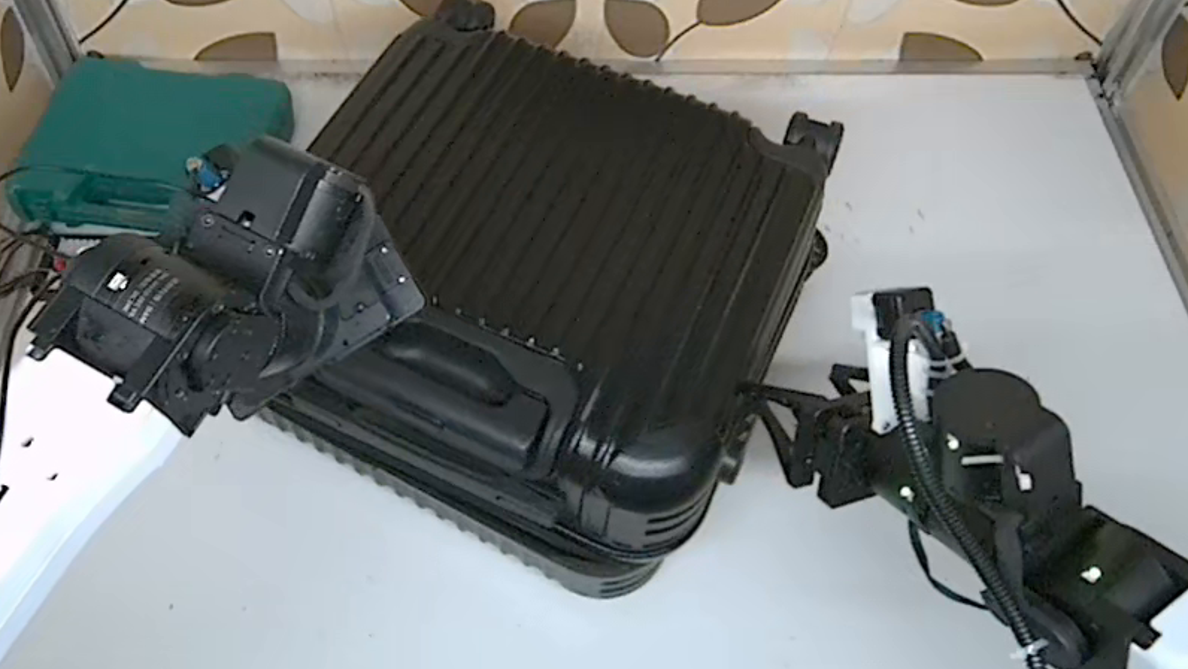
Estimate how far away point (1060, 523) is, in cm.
62.1
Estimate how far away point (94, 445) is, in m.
0.441
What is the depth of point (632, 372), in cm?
75.3
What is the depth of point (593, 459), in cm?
72.4
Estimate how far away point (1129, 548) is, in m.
0.608
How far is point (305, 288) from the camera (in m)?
0.563
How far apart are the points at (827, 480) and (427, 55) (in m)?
0.476
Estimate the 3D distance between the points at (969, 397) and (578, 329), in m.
0.271
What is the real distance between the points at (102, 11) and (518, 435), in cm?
77.1
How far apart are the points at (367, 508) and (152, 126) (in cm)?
46.0
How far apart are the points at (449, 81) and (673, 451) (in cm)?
36.7
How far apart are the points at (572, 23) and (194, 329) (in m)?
0.834
